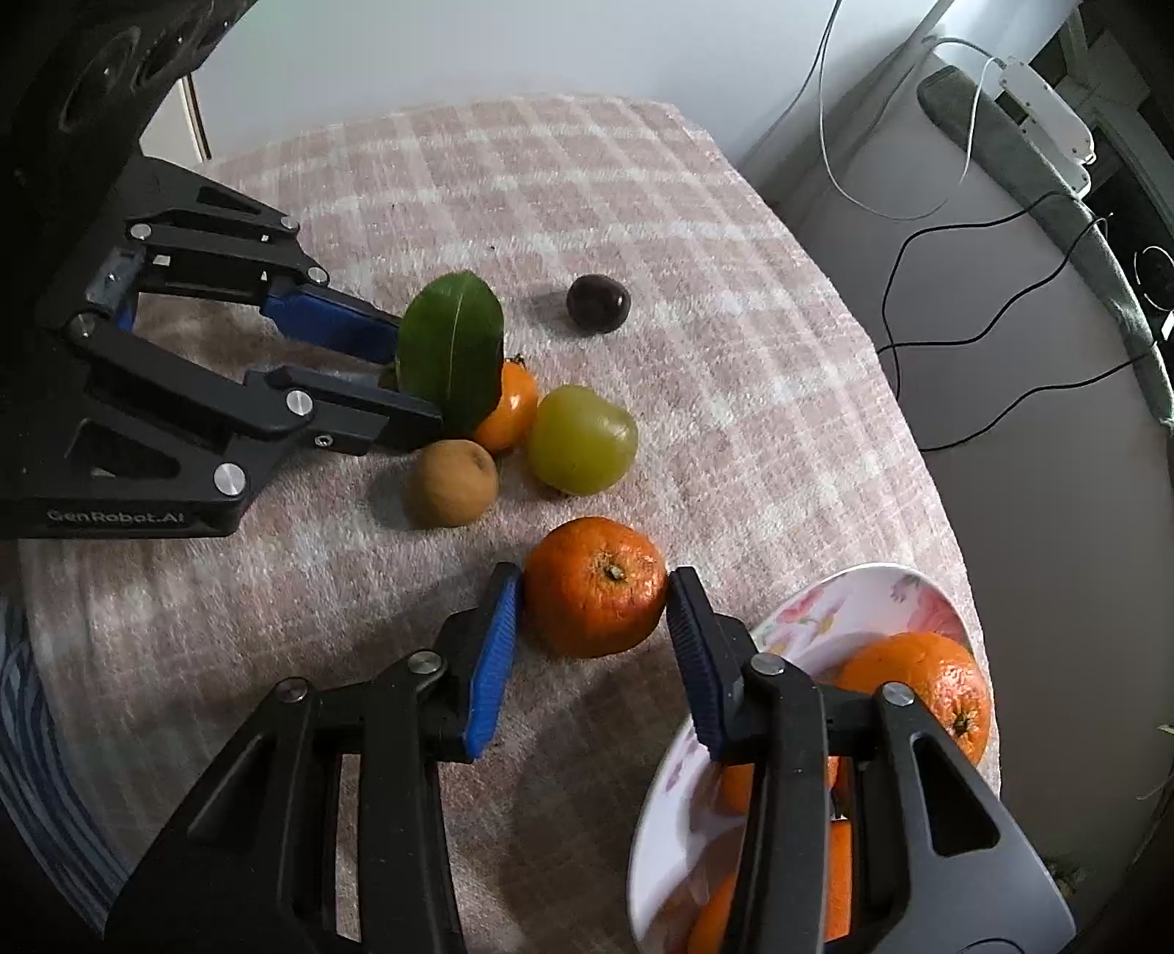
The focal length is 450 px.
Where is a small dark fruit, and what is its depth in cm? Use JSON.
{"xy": [596, 299], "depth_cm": 15.9}
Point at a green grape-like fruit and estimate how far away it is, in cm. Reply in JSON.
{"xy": [580, 448], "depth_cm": 13.0}
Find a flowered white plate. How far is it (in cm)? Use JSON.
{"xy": [687, 842], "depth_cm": 9.9}
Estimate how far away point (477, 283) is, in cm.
11.7
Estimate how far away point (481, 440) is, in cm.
13.3
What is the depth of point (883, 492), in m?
0.188
